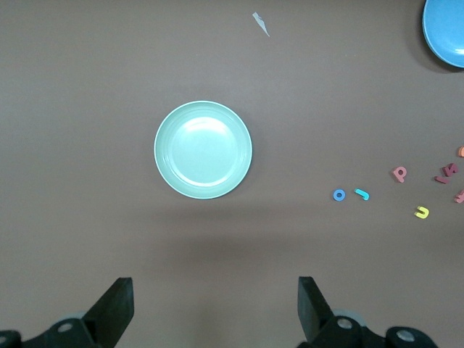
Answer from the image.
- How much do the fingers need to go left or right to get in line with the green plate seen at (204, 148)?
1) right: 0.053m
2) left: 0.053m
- 2) left: 0.053m
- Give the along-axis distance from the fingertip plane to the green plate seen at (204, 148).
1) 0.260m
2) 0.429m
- 2) 0.429m
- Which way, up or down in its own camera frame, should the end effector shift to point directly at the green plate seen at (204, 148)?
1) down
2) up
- 2) up
